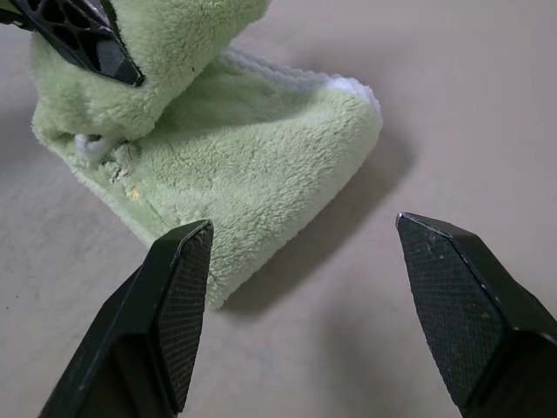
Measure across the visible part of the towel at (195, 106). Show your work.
True span ≈ 9.9 cm
Opposite edges: (120, 32), (310, 219)
Apparent span = sqrt((310 - 120)^2 + (219 - 32)^2) = 267 px
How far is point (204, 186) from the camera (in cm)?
14.7
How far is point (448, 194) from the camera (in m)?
0.15
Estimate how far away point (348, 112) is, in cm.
15.0
